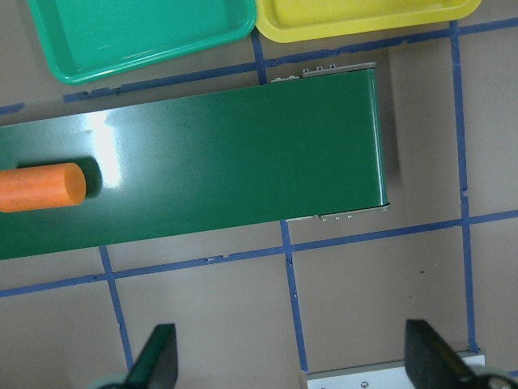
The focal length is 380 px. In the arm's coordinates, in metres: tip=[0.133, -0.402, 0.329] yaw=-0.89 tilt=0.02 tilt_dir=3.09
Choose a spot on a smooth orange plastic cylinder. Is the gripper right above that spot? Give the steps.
Smooth orange plastic cylinder: pixel (51, 185)
Going straight down, the gripper lands at: (274, 217)
Error right in the picture ≈ -0.230 m
Error up in the picture ≈ 0.043 m
Picture right, in the arm's axes = (cos(yaw), sin(yaw)) = (cos(-0.89), sin(-0.89)) = (0.629, -0.777)
Picture up, in the arm's axes = (-sin(yaw), cos(yaw)) = (0.777, 0.629)
Move = error right · picture right + error up · picture up = -0.230 · (0.629, -0.777) + 0.043 · (0.777, 0.629) = (-0.111, 0.206) m
New position = tip + move = (0.133, -0.402) + (-0.111, 0.206) = (0.022, -0.196) m
Distance to move = √((-0.111)² + 0.206²) = 0.234 m
Lined up (within 0.02 m)? 0.234 ≥ 0.02, so no
